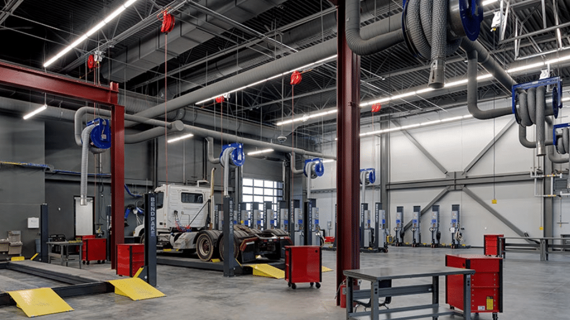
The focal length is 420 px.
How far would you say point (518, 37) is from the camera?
11.3 meters

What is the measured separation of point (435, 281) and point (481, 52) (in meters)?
6.28

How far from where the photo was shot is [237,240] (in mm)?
11614

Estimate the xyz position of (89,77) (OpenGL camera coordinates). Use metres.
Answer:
(-7.96, 3.33, -16.96)

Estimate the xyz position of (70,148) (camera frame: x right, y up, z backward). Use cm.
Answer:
(-947, 50, -1821)

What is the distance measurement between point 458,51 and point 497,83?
5.69m

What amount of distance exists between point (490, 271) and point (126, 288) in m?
6.29

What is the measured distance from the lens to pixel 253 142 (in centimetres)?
2002

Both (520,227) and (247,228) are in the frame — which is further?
(520,227)

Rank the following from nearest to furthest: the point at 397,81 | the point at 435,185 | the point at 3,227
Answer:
the point at 3,227 < the point at 397,81 < the point at 435,185

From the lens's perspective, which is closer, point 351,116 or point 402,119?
point 351,116

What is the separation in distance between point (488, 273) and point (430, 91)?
49.2ft

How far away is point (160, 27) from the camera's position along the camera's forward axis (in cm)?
1259

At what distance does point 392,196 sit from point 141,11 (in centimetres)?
1767

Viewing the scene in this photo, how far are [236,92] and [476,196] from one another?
520 inches

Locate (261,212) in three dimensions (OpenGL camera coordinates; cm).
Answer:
(-125, -274, -2159)

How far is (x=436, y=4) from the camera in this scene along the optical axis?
5.19 meters

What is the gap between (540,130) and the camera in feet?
32.4

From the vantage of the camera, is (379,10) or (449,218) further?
(449,218)

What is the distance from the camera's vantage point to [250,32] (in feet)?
39.1

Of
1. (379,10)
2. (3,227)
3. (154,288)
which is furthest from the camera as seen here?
(3,227)

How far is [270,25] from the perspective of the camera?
1377cm

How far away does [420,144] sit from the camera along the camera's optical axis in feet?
78.7
